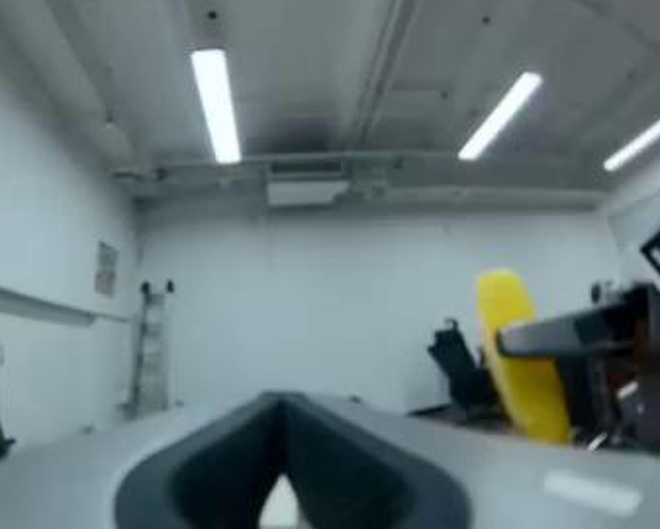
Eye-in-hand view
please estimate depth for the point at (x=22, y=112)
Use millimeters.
1261mm
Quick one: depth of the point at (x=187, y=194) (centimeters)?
359.6cm
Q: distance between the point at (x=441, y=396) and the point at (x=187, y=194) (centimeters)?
418.7cm
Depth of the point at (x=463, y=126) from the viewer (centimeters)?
364.0cm
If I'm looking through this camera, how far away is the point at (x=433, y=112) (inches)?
131.3in
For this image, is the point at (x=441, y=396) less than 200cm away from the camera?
no
